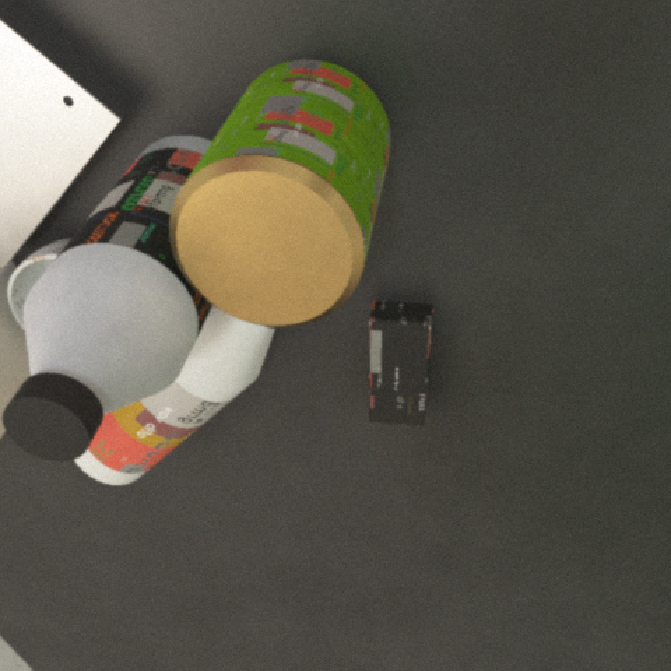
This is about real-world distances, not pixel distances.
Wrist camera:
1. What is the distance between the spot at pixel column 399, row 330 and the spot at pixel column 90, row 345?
7.1 inches.
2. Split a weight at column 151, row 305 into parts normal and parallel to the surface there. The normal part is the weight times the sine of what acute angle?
29 deg.
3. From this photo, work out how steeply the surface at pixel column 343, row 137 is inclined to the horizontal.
90 deg.
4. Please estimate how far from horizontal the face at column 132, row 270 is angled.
90 deg.
